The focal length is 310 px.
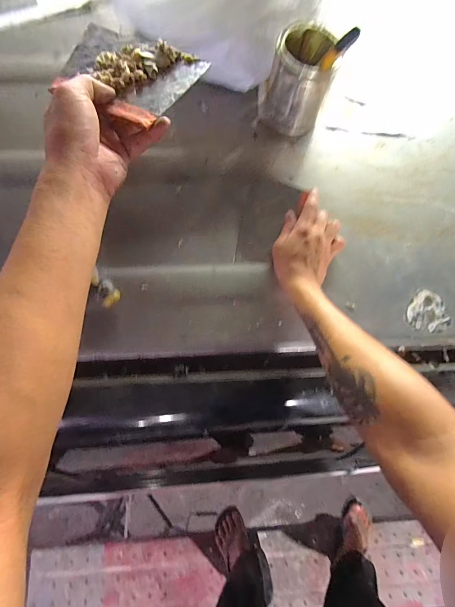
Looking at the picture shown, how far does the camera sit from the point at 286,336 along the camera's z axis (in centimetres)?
47.1

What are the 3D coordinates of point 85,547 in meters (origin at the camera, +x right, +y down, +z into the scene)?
(-0.476, 0.816, 1.051)

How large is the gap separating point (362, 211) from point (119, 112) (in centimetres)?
39.2

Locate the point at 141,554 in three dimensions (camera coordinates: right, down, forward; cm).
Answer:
(-28.5, 83.8, 104.8)

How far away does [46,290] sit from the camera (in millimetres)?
228

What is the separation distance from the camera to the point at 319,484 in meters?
2.007

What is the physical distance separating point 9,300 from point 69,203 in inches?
3.45

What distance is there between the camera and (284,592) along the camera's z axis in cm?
102.8

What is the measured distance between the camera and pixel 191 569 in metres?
1.045

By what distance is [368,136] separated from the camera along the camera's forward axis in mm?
558

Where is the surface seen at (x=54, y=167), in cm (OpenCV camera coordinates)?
(-13.7, -10.7, 24.9)

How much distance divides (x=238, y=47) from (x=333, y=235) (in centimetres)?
32.3

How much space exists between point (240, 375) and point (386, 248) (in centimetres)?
31.1

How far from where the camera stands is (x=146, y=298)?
0.464m

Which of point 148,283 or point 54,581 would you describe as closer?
point 148,283

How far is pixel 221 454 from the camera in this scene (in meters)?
1.234

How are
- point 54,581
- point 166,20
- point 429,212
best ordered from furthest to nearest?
point 54,581, point 429,212, point 166,20

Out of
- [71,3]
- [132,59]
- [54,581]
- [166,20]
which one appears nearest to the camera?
[132,59]

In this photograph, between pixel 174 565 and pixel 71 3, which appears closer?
pixel 71 3

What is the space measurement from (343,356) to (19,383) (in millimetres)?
285

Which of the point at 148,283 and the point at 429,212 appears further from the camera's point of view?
the point at 429,212

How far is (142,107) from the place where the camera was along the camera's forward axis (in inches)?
11.82

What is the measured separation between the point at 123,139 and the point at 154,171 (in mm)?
199
